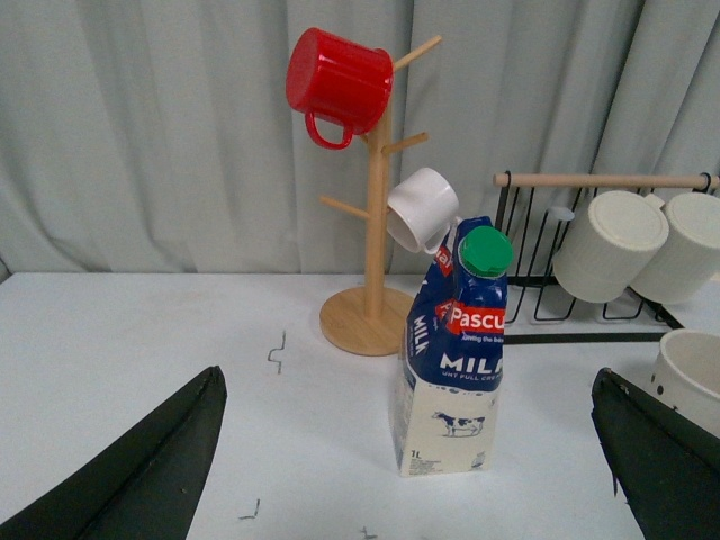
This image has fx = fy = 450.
Versus the small white mug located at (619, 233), is the cup further right or further left in the image? -> Left
In the image, to move the cup to the small white mug, is the direction down or up? -> Down
I'm curious, is the cup wider than 20 cm? (Y/N) -> N
With the gripper camera view in mind, would the small white mug be wider than 4.1 cm? (Y/N) -> Y
